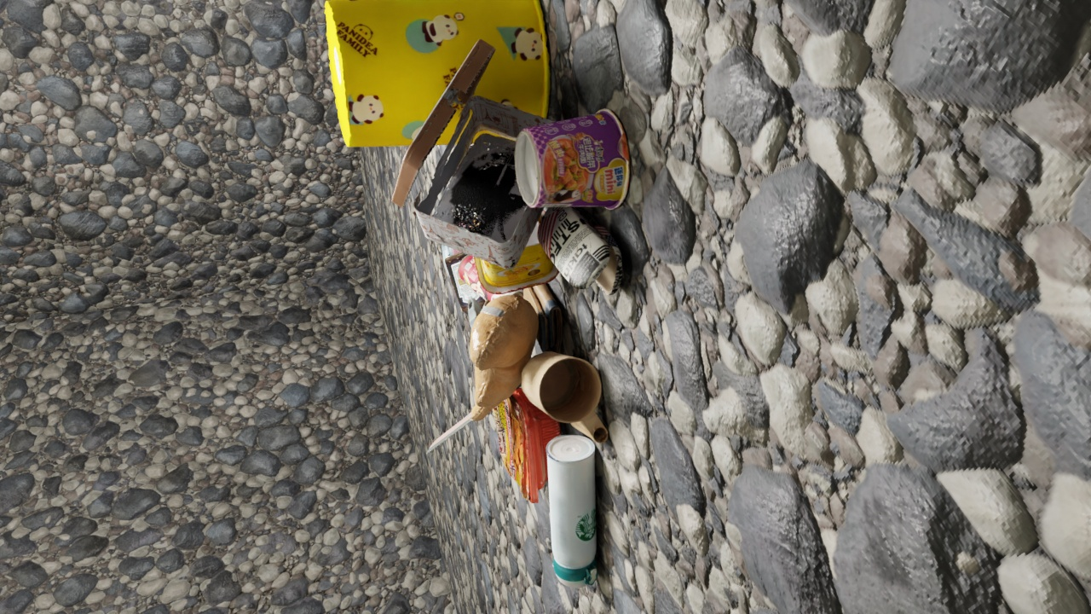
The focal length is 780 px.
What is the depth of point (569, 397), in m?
0.995
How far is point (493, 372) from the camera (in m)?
1.262
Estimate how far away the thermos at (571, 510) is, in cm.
109.8
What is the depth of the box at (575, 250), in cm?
91.1
